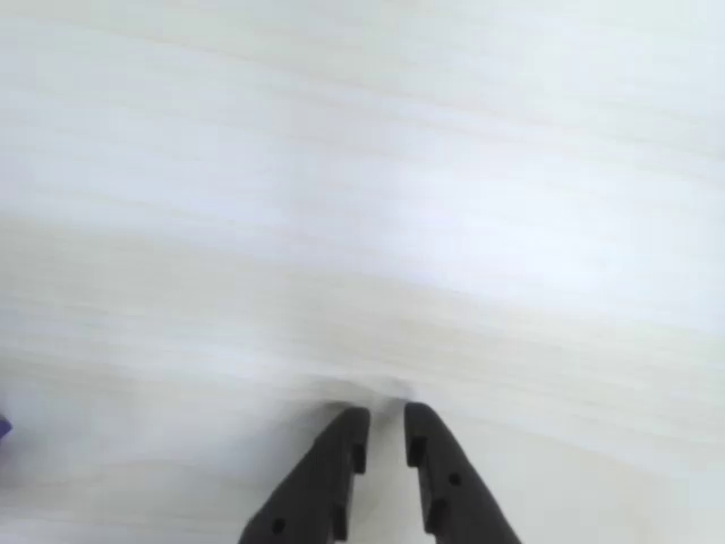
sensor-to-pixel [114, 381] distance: 0.116 meters
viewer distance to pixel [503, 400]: 0.119 meters
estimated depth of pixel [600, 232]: 0.120 meters
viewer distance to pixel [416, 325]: 0.119 meters
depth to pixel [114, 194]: 0.116 meters
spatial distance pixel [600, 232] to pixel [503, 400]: 0.059 meters
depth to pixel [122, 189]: 0.116 meters
